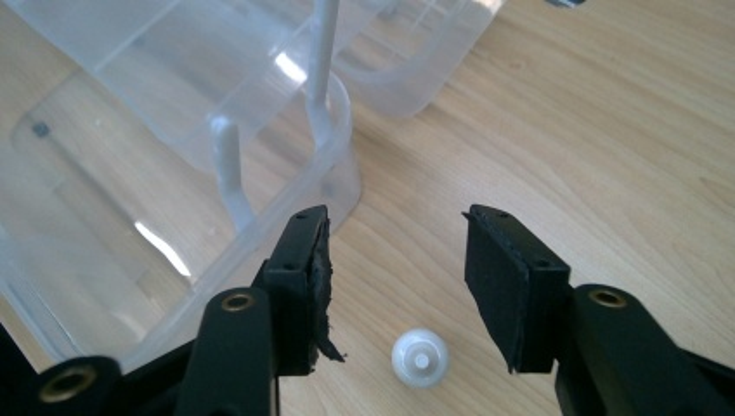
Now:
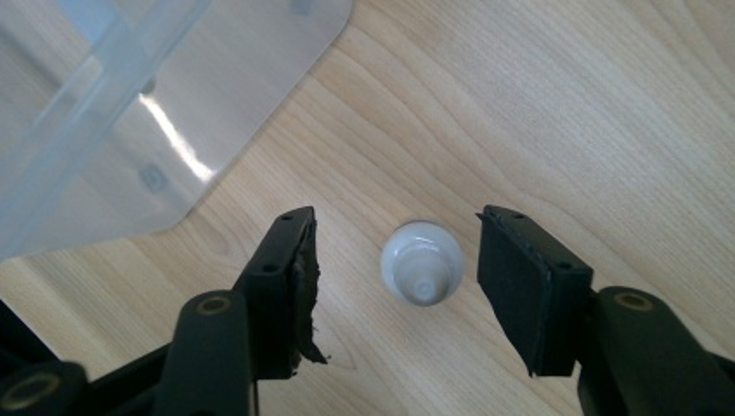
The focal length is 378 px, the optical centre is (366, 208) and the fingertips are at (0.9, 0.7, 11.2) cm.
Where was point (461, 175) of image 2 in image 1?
[443, 298]
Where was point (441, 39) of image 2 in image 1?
[420, 209]
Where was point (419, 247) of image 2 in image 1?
[416, 341]
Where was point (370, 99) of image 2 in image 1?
[375, 249]
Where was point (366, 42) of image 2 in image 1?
[371, 212]
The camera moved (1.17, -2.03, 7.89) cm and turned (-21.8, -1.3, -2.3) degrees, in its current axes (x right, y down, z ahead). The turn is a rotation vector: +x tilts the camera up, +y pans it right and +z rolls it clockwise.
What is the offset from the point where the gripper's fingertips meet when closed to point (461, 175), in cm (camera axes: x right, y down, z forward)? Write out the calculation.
Match in image 1: (443, 298)
Lens distortion: small
With the camera's turn undone = (443, 298) rotated by (21.8, 1.3, 2.3) degrees = (450, 155)
Disparity in y = 155 - 175 = -20 px
Pixels from centre = 155 - 208 = -53 px
Depth = (focal length * move down - pixels from centre * move ahead) / disparity = (378 * (-2.03) - (-53) * 7.89) / (-20) = (-767.34 - (-418.17)) / (-20) = -349.17 / (-20) = 17.5 cm
Right of the camera = (x - centre x) * depth / focal length = (461 - 366) * 17.5 / 378 = 4.4 cm
Down from the camera = (y - centre y) * depth / focal length = (175 - 208) * 17.5 / 378 = -1.5 cm
From the fingertips = (right, down, depth) - fingertips = (4.4, -1.5, 17.5) - (0.9, 0.7, 11.2) = (3.5, -2.2, 6.3) cm
Between the fingers? no
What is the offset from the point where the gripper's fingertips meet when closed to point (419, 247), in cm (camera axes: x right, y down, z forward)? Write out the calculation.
Match in image 1: (416, 341)
Lens distortion: small
With the camera's turn undone = (416, 341) rotated by (21.8, 1.3, 2.3) degrees = (419, 194)
Disparity in y = 194 - 247 = -53 px
Pixels from centre = 194 - 208 = -14 px
Depth = (focal length * move down - pixels from centre * move ahead) / disparity = (378 * (-2.03) - (-14) * 7.89) / (-53) = (-767.34 - (-110.46)) / (-53) = -656.88 / (-53) = 12.4 cm
Right of the camera = (x - centre x) * depth / focal length = (419 - 366) * 12.4 / 378 = 1.7 cm
Down from the camera = (y - centre y) * depth / focal length = (247 - 208) * 12.4 / 378 = 1.3 cm
From the fingertips = (right, down, depth) - fingertips = (1.7, 1.3, 12.4) - (0.9, 0.7, 11.2) = (0.8, 0.6, 1.2) cm
Between the fingers? maybe
